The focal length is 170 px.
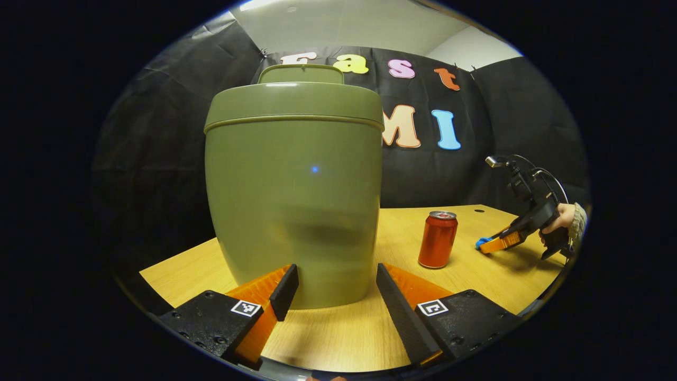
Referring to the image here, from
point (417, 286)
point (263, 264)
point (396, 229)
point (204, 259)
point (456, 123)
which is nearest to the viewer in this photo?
point (417, 286)

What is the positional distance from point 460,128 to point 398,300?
3.505 feet

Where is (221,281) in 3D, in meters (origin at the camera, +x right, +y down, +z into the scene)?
(-0.194, 0.167, 0.188)

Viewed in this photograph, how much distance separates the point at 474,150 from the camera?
71.8 centimetres

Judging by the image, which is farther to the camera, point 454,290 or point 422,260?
point 422,260

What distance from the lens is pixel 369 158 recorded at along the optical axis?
0.494ft

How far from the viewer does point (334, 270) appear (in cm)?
15.8

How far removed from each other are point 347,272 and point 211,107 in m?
0.250

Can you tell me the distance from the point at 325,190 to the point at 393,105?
86.8 centimetres

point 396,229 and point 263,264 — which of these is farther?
point 396,229

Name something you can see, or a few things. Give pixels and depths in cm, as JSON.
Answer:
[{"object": "bin", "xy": [293, 190], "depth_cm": 13.7}]

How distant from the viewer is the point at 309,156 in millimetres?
134

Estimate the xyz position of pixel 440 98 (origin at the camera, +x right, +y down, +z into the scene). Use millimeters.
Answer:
(623, -656, 715)

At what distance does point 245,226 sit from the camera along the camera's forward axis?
136 millimetres

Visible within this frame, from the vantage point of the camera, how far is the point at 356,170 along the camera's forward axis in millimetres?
146

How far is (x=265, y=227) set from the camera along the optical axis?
0.139 metres

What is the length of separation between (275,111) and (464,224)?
0.612 metres

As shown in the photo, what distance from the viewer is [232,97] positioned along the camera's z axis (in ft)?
0.365
